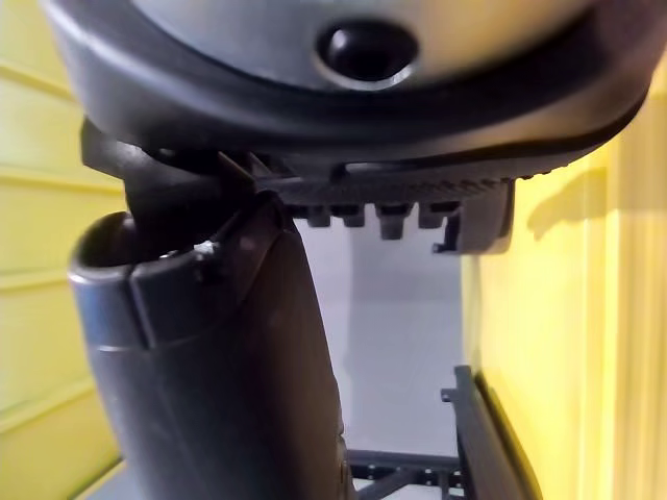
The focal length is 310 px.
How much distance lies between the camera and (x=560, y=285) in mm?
151

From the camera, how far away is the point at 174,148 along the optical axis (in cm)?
6.2

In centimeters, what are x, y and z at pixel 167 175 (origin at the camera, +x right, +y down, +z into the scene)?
(-3.7, -1.7, 6.7)

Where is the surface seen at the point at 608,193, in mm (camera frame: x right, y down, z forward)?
(100, -23, 117)

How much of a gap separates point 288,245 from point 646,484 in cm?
17.8

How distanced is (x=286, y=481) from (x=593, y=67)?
94mm

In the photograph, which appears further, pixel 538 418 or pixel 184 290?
pixel 538 418

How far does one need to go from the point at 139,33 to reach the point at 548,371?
0.682 ft

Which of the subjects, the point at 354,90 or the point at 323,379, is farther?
the point at 323,379

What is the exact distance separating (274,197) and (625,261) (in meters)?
0.127

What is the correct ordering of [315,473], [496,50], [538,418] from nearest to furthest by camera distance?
[496,50], [315,473], [538,418]

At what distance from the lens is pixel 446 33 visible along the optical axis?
45mm

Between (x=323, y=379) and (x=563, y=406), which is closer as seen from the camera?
(x=323, y=379)

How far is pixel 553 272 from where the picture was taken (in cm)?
15.6

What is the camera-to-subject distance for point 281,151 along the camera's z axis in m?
0.060

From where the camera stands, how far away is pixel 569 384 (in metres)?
0.150

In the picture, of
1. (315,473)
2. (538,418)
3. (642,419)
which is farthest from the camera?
(538,418)

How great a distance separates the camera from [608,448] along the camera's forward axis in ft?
0.422

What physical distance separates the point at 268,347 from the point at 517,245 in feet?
0.638

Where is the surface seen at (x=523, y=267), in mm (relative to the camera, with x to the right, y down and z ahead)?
(113, 8, 194)

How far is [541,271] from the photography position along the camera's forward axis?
0.558 ft

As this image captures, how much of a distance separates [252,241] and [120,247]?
27 millimetres

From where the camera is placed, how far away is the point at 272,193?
7.7cm
